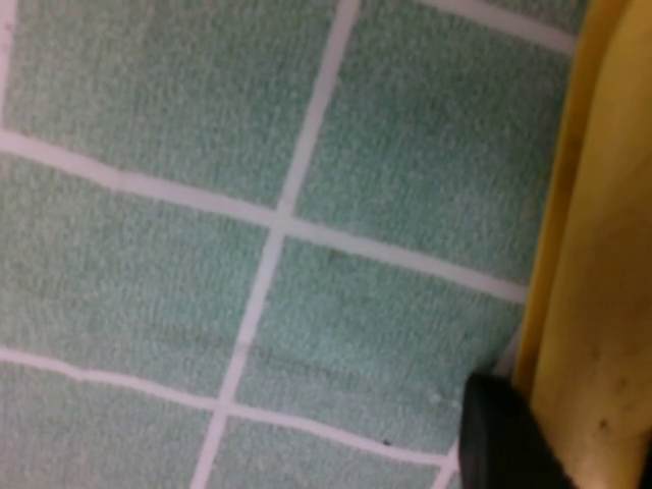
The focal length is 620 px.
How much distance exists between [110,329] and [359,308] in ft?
0.145

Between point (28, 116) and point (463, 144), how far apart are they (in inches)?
2.62

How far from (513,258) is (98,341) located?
0.243 feet

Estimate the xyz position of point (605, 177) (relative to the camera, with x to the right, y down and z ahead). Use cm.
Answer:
(3.9, -1.1, 8.6)

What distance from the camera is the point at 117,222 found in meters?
0.101

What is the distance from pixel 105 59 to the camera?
91 mm

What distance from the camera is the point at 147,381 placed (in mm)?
114

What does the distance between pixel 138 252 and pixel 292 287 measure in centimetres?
2.7

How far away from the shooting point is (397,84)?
0.093 meters

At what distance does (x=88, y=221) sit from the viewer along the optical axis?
0.101 meters

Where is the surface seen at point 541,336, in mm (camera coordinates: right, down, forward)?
(37, 13, 106)

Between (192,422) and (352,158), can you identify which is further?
(192,422)

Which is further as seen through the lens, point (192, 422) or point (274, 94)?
point (192, 422)

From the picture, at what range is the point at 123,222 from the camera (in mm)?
101

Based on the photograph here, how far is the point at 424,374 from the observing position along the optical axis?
0.116 m

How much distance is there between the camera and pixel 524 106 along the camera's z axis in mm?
95

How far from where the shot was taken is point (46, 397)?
0.379 ft

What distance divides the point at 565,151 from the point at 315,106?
1.53 inches

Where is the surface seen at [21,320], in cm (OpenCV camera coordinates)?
(-5.2, 1.1, 10.8)

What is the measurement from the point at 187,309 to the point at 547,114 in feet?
0.220

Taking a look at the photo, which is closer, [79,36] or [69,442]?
[79,36]
